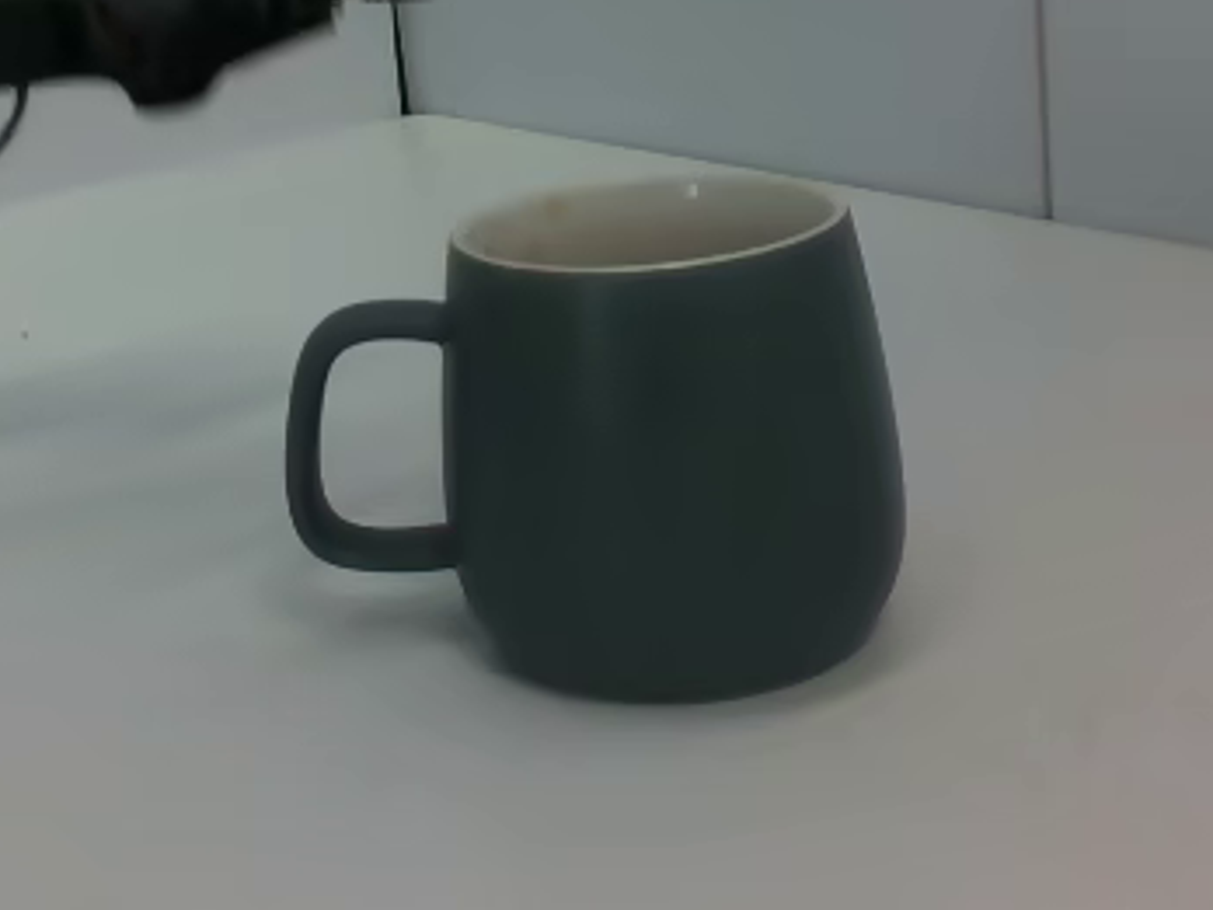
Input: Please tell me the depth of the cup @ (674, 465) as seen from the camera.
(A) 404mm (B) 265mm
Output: (A)
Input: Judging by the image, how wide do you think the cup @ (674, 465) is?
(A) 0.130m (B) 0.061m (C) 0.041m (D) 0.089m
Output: (A)
